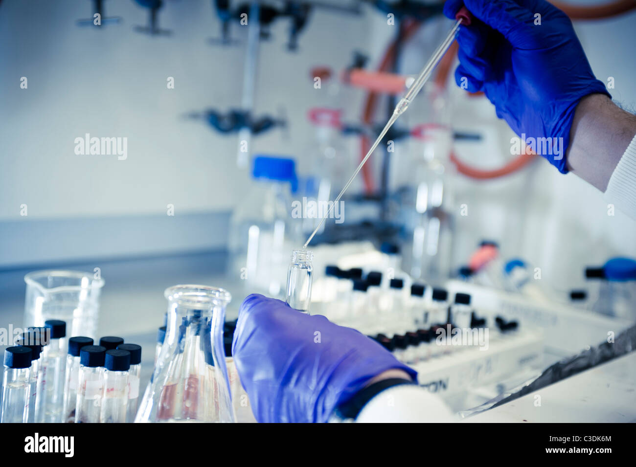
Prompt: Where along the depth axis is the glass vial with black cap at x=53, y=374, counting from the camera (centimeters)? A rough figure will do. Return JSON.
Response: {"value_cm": 58}

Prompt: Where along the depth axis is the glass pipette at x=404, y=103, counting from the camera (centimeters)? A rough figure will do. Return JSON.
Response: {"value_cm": 61}

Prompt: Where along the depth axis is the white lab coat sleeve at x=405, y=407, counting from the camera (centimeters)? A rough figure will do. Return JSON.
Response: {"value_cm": 44}

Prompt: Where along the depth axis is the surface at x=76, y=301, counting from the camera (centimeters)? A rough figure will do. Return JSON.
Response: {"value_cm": 66}

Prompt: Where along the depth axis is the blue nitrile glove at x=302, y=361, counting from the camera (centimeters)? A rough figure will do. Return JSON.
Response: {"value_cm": 48}

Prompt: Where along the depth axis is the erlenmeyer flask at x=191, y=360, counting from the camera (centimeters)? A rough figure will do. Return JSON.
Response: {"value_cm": 49}

